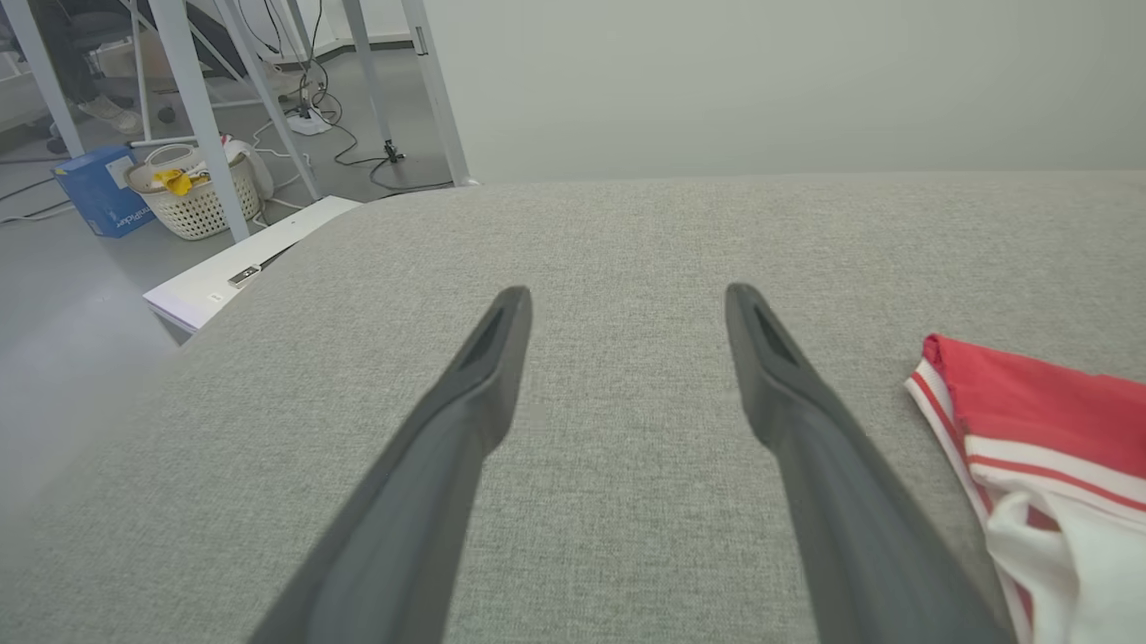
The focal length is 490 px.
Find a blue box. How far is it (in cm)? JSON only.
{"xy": [114, 210], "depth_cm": 108.9}
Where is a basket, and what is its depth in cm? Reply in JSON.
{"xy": [190, 212], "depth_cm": 101.3}
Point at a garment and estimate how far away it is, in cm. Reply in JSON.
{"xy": [1056, 432], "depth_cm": 16.5}
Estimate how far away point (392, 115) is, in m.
1.688
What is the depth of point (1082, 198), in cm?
32.4
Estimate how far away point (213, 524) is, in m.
0.187
